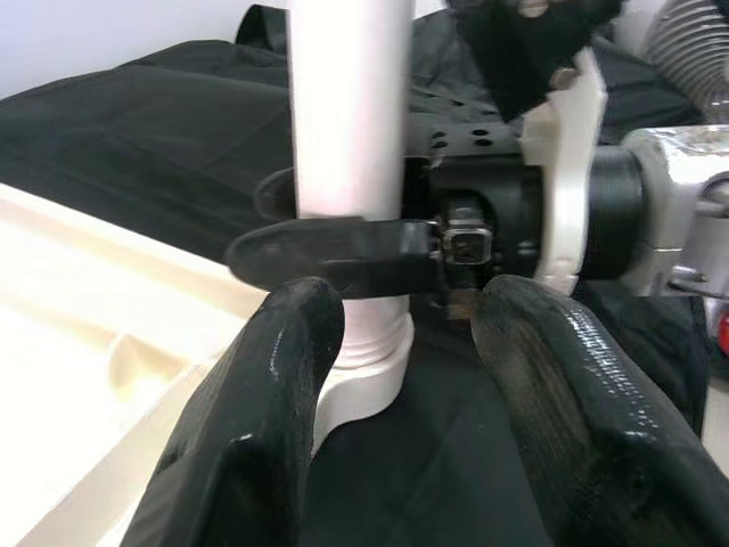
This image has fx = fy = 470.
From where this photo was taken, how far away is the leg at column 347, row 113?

Roughly 0.144 m.

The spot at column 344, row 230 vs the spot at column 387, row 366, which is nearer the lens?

The spot at column 344, row 230.

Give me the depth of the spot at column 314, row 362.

Roughly 0.083 m.

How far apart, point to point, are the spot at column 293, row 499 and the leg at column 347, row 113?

Roughly 0.114 m.

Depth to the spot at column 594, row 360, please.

Roughly 0.064 m.

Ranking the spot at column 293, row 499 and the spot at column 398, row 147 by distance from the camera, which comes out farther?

The spot at column 398, row 147.

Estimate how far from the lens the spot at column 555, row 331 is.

Roughly 0.069 m.

